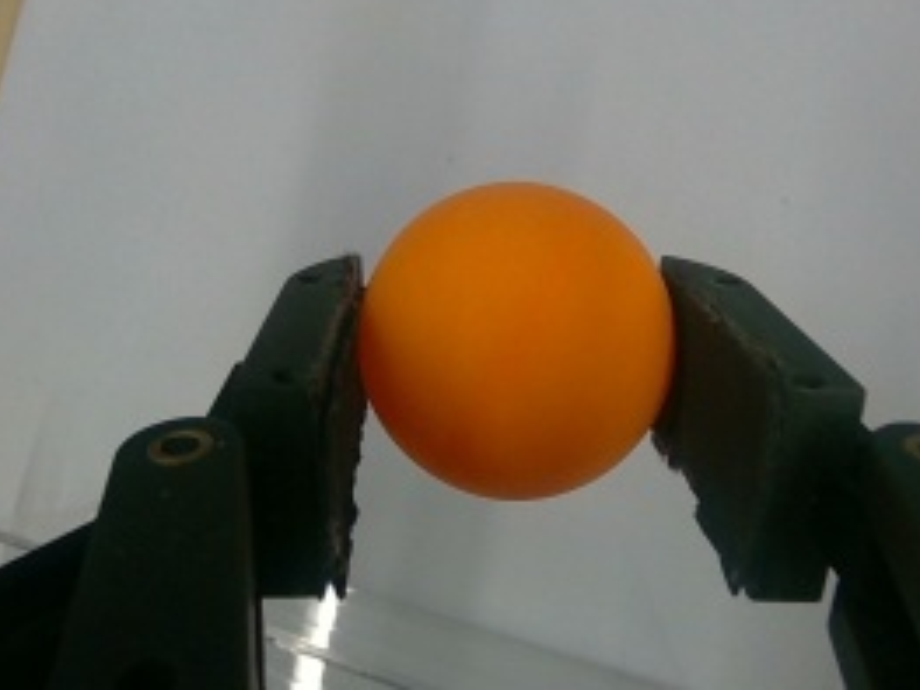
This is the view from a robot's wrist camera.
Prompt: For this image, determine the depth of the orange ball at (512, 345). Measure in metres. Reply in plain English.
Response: Its depth is about 0.075 meters.

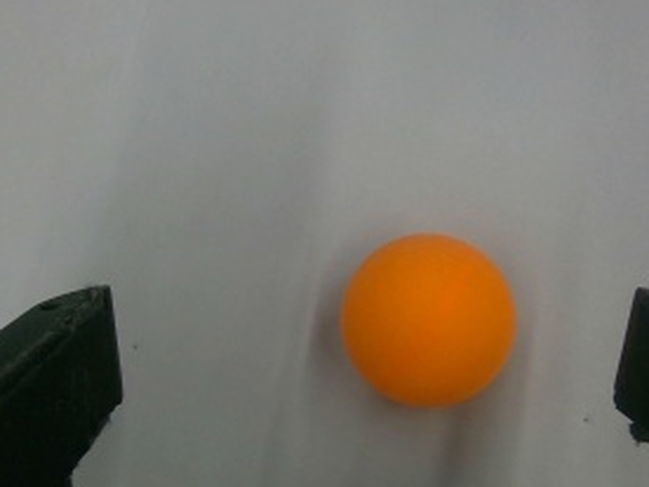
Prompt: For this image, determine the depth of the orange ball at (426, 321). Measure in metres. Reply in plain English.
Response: Its depth is about 0.106 meters.

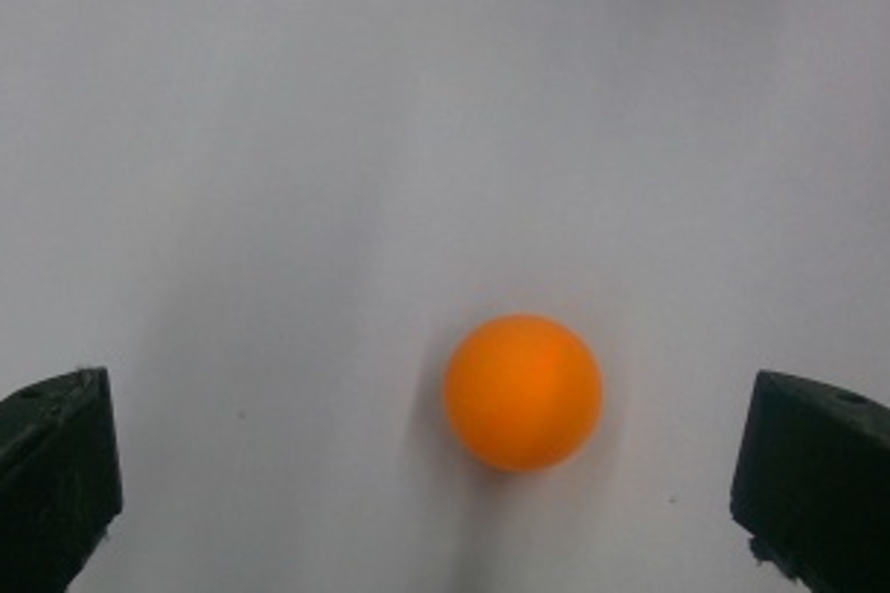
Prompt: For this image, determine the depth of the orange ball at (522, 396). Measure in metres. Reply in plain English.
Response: Its depth is about 0.149 meters.

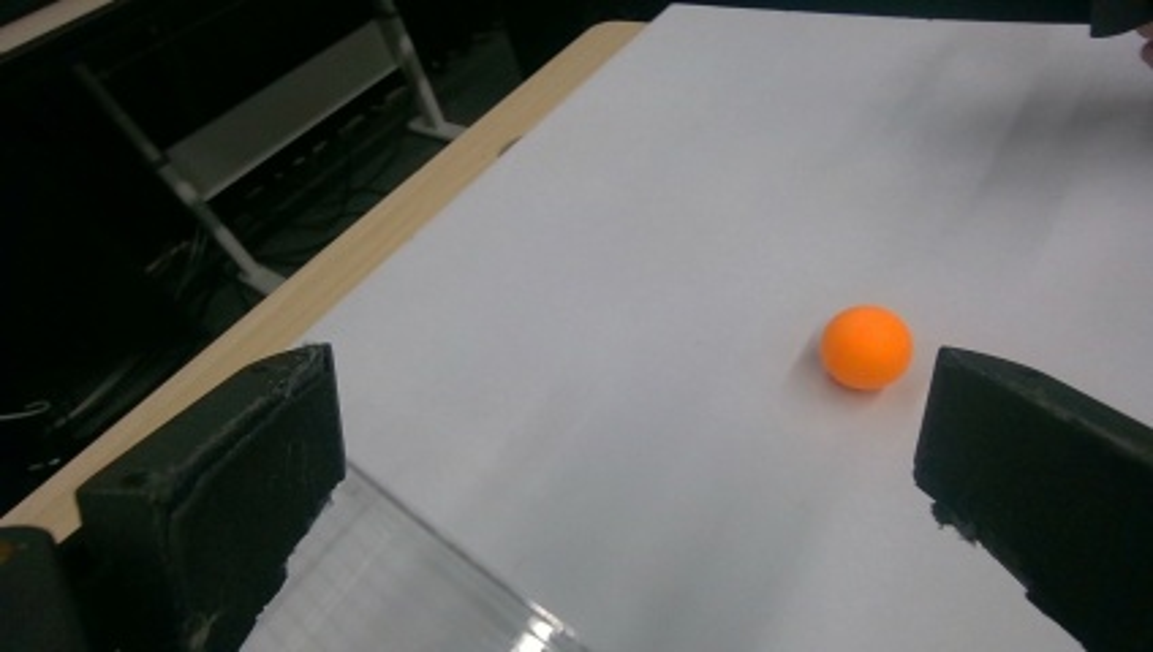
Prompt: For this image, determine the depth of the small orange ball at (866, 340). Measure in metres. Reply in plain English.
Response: Its depth is about 0.268 meters.

